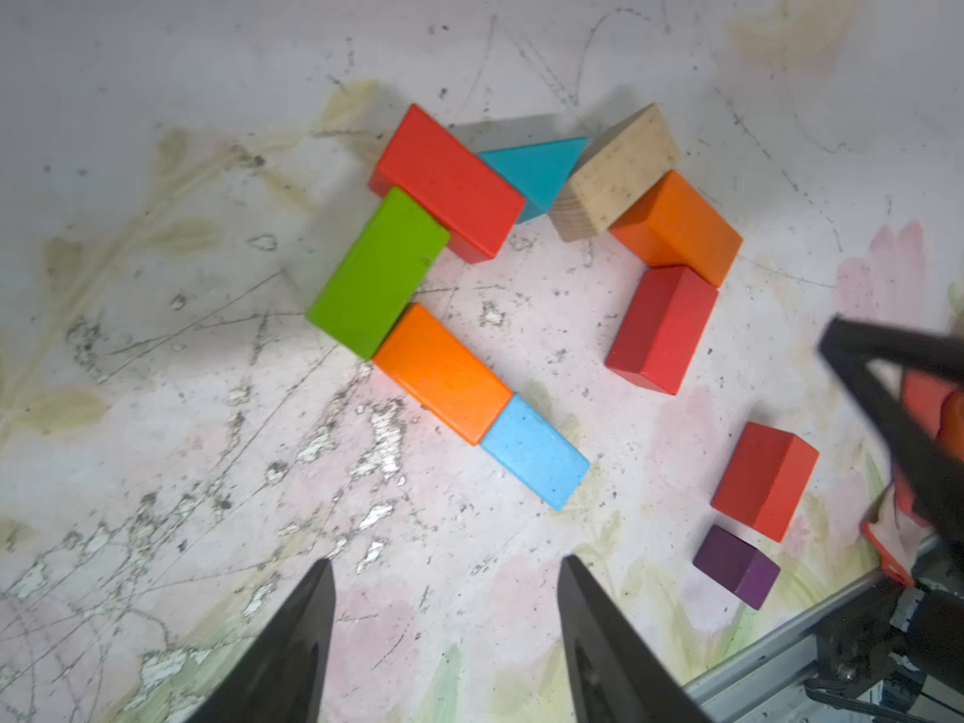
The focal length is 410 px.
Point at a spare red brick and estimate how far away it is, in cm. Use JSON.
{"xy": [764, 478], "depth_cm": 25.0}
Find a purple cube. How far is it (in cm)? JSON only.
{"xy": [736, 566], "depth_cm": 25.1}
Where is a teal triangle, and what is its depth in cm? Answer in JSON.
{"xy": [535, 168], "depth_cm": 17.5}
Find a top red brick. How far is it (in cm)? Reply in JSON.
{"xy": [449, 182], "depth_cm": 16.4}
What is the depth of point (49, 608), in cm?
16.2
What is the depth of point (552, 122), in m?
0.208
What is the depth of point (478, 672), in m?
0.228
